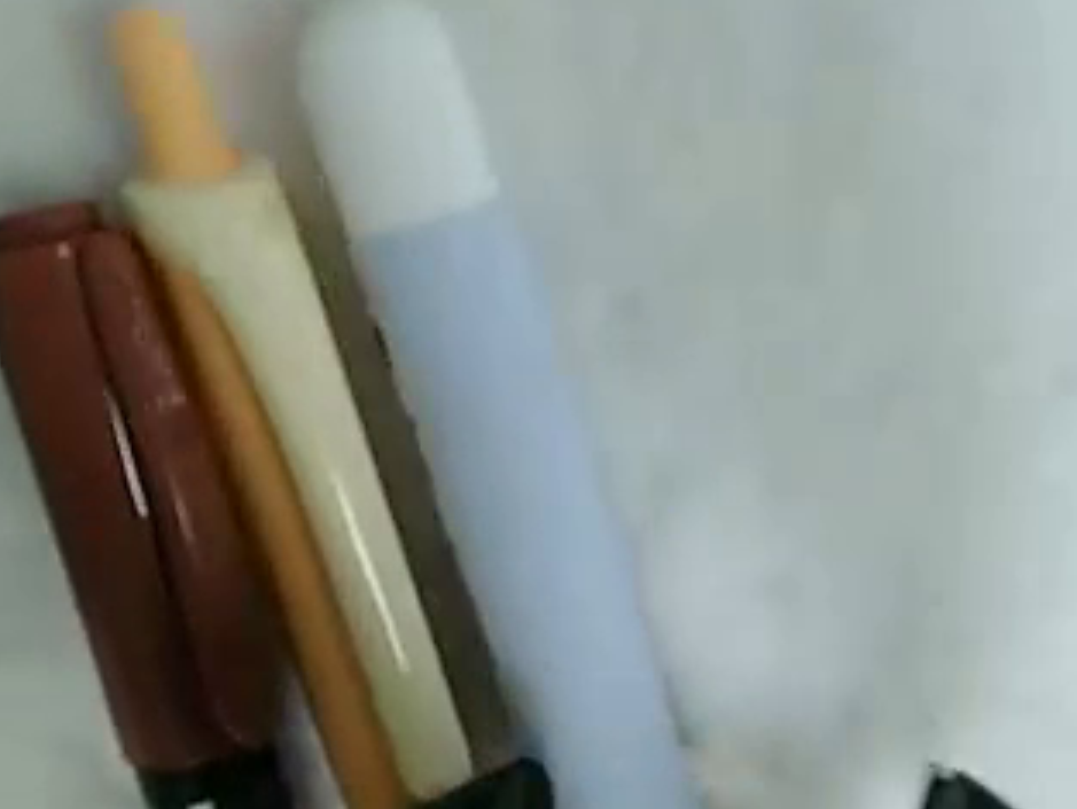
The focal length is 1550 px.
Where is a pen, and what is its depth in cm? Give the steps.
Pixel: (442, 259)
Edges: (524, 716), (658, 671)
Size in the image = √((658 − 524)² + (716 − 671)²) = 141 px
Real size ≈ 1.2 cm
Depth = focal length × real size ÷ size in the image = 1550 × 1.2 ÷ 141 = 13.2 cm
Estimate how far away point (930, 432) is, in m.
0.13
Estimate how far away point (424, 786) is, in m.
0.13
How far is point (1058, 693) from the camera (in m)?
0.14
